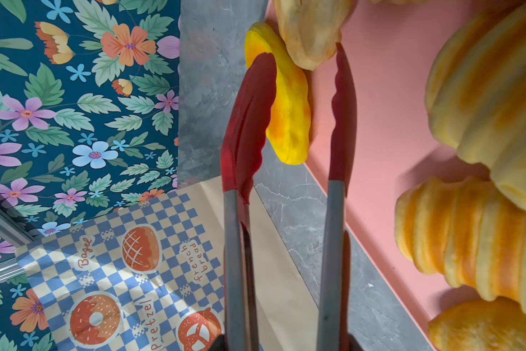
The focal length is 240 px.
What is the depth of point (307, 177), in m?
0.284
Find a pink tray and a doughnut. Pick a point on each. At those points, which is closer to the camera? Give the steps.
Pink tray: at (393, 37), depth ≈ 16.4 cm
Doughnut: at (96, 317), depth ≈ 24.6 cm
Depths: 16.4 < 24.6
Closer: pink tray
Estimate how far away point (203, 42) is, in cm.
36.4
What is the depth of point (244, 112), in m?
0.119
